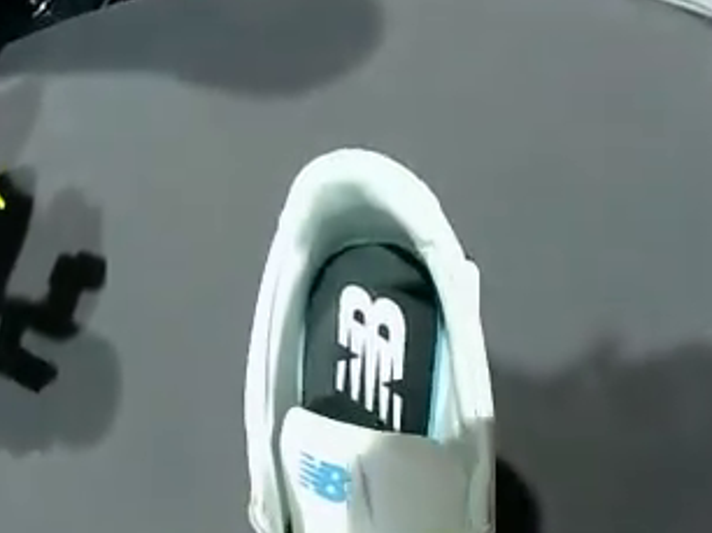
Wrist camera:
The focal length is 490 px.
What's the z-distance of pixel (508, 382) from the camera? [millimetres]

Pixel (508, 382) sits about 234 mm away.

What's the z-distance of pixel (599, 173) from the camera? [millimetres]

Pixel (599, 173) sits about 265 mm away.

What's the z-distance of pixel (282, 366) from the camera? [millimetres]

Pixel (282, 366) sits about 173 mm away.

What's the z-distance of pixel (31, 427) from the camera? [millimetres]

Pixel (31, 427) sits about 265 mm away.

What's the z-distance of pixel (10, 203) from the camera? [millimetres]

Pixel (10, 203) sits about 328 mm away.

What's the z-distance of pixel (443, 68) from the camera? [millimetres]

Pixel (443, 68) sits about 301 mm away.

